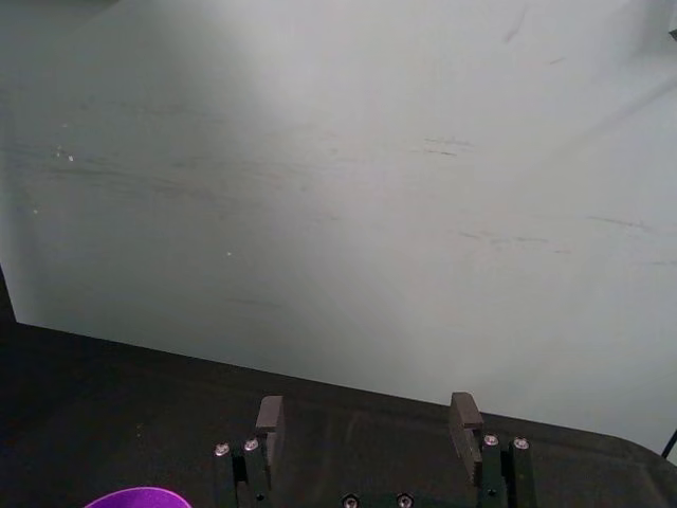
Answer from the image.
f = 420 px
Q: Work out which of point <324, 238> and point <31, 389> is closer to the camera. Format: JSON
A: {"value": "point <31, 389>"}
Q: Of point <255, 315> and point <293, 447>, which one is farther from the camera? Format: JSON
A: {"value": "point <255, 315>"}
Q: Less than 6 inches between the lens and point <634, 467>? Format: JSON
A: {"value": false}
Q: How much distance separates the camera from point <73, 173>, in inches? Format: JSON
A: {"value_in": 30.5}
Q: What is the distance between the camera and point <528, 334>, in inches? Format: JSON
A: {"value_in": 28.1}
